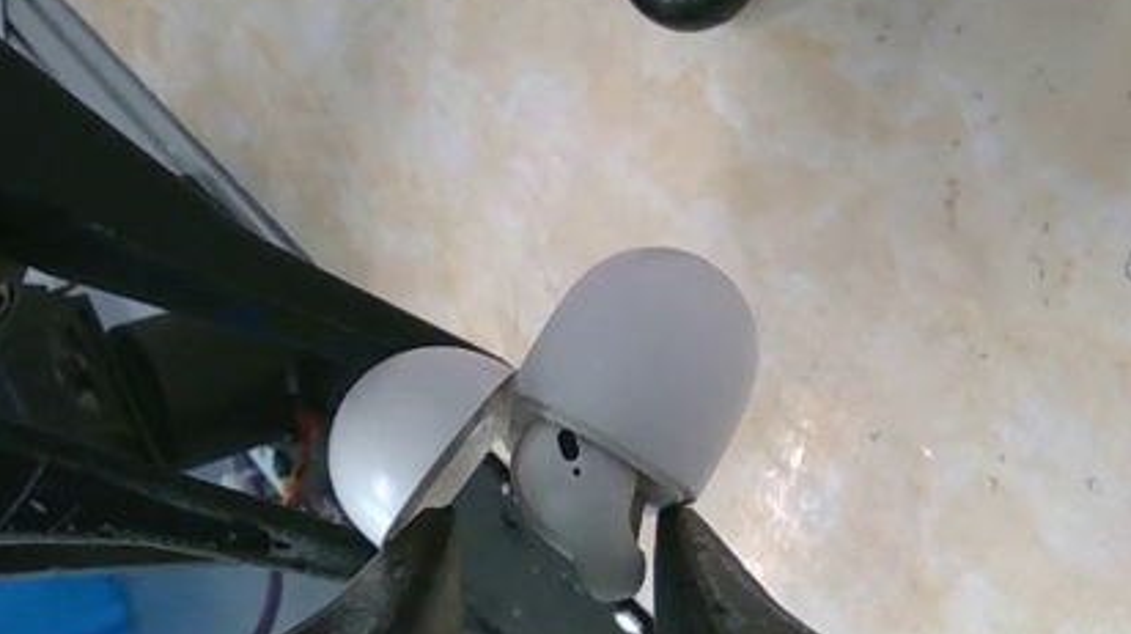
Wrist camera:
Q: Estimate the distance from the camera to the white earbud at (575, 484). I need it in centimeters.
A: Roughly 12.6 cm.
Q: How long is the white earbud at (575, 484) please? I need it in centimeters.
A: Roughly 2.0 cm.
